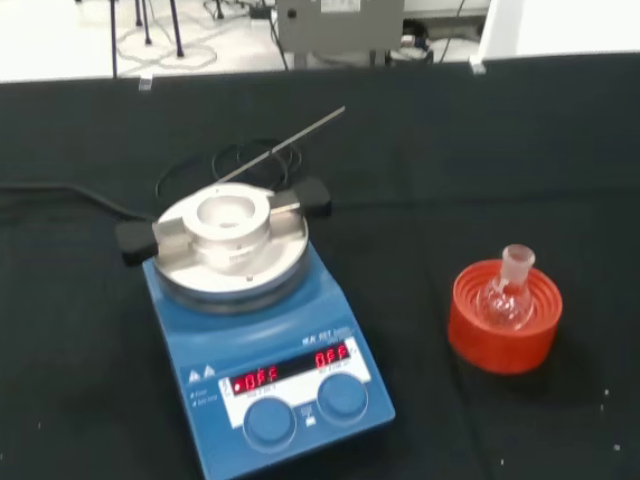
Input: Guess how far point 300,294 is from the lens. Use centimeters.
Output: 60.3 centimeters
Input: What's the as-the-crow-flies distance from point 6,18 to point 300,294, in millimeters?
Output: 2887 millimeters
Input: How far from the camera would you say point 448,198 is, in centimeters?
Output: 80.9 centimeters
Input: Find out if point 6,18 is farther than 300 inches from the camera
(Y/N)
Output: N
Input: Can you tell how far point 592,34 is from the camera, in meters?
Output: 1.643 meters
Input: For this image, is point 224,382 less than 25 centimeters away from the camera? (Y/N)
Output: N
